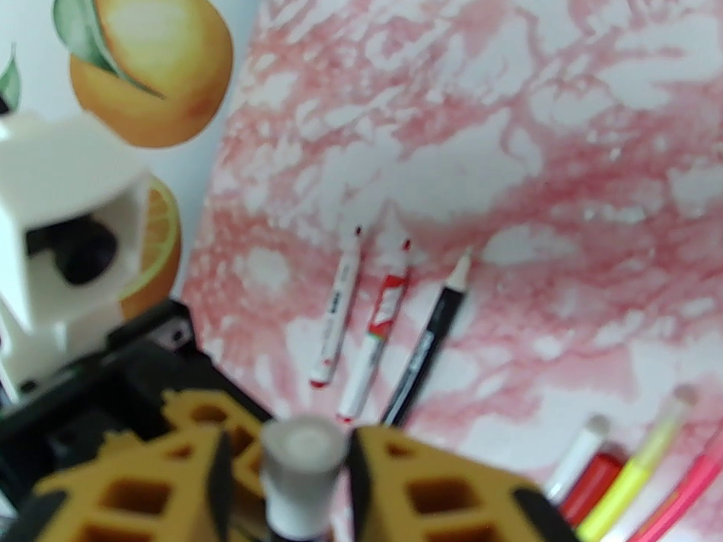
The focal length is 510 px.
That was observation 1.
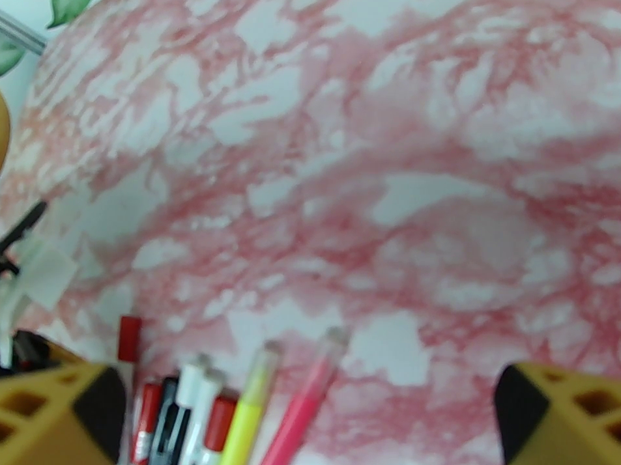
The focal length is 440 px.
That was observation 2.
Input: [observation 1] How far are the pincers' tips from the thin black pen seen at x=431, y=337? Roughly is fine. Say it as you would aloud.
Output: two hundred twenty-nine millimetres
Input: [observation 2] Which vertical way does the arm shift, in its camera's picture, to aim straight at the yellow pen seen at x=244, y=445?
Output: down
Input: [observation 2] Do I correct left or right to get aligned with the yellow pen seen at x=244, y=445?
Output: left
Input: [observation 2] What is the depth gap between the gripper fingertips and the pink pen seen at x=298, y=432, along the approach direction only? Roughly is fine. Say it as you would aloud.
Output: seventy-one millimetres
